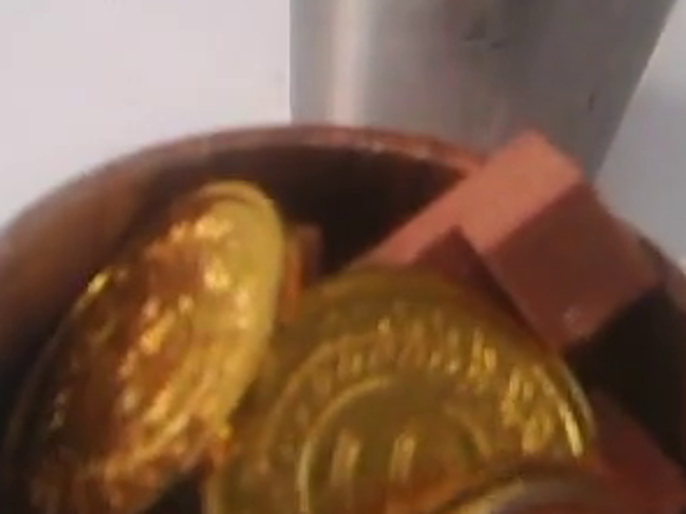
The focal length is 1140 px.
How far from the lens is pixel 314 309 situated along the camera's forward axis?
89 millimetres

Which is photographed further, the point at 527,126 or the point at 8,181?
the point at 8,181

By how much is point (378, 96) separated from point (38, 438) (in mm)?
117

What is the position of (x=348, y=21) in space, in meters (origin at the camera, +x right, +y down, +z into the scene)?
(0.001, -0.039, 0.191)

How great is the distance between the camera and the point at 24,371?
0.10 meters

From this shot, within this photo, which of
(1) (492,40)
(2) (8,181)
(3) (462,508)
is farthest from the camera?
(2) (8,181)

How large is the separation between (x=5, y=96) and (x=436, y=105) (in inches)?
4.21

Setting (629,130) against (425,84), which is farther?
(629,130)

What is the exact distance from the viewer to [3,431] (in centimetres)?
9.2

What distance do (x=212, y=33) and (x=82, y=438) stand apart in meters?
0.20

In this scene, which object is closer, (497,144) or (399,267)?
(399,267)

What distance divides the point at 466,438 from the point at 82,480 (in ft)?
0.10

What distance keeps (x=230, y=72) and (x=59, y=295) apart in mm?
173

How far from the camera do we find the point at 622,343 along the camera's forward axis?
0.334 feet

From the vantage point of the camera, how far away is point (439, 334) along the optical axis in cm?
9.1

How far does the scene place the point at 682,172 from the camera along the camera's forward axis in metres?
0.25

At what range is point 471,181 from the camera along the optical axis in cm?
10.0

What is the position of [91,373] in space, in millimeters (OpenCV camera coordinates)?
(-21, 10, 92)

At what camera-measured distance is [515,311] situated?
9.5 cm

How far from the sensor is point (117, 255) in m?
0.10

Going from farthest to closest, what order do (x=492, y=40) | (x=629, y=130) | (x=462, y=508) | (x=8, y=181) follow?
(x=629, y=130)
(x=8, y=181)
(x=492, y=40)
(x=462, y=508)

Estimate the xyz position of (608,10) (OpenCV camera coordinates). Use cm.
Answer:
(4.0, -3.8, 18.1)
